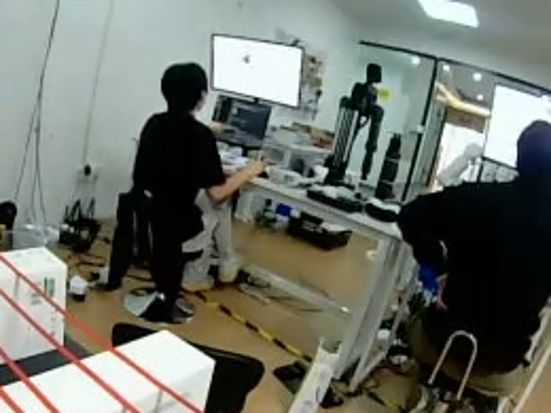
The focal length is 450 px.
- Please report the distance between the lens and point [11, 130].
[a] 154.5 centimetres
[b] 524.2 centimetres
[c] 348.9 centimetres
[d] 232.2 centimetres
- [d] 232.2 centimetres
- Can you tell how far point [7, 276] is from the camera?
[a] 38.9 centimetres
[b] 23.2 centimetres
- [a] 38.9 centimetres
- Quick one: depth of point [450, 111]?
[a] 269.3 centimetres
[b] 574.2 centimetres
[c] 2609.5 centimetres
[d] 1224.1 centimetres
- [b] 574.2 centimetres
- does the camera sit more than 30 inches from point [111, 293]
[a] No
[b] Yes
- [b] Yes
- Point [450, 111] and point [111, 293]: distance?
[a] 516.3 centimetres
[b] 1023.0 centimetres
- [a] 516.3 centimetres
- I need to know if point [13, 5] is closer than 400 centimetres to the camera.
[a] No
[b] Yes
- [b] Yes
